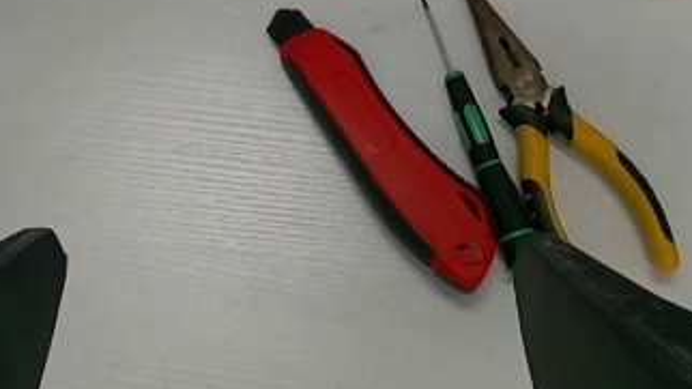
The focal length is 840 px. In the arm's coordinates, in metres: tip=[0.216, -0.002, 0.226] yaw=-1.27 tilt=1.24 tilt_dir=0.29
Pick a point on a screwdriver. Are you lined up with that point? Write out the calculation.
Screwdriver: at (510, 220)
Spot straight below the gripper: (285, 377)
Error right in the image ≈ 0.094 m
Error up in the image ≈ 0.064 m
Image right, in the arm's axes = (cos(yaw), sin(yaw)) = (cos(-1.27), sin(-1.27)) = (0.296, -0.955)
Image up, in the arm's axes = (-sin(yaw), cos(yaw)) = (0.955, 0.296)
Move = error right * image right + error up * image up = 0.094 * (0.296, -0.955) + 0.064 * (0.955, 0.296) = (0.089, -0.071) m
New position = tip + move = (0.216, -0.002) + (0.089, -0.071) = (0.305, -0.073) m
Distance to move = sqrt(0.089^2 + (-0.071)^2) = 0.114 m
Lined up (within 0.02 m)? 0.114 >= 0.02, so no
